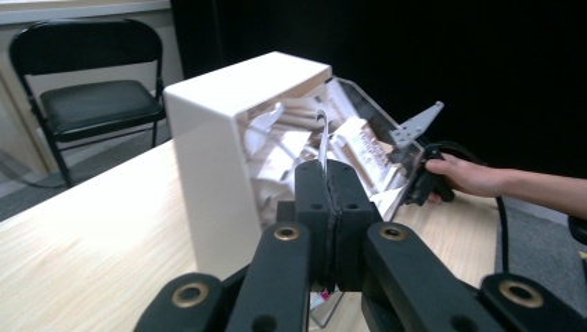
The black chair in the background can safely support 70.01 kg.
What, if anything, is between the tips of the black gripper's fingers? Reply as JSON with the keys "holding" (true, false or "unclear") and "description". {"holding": "unclear", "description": "a thin, light-coloured strip shows at the fingertips, but it is hard to tell whether it is gripped"}
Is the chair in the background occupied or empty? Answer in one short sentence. The chair is empty.
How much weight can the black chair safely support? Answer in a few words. 70.01 kg
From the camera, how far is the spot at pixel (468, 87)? Approx. 100.6 centimetres
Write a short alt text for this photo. Gripper reaching toward a tilted white bin of small items
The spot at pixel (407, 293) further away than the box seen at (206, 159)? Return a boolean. False
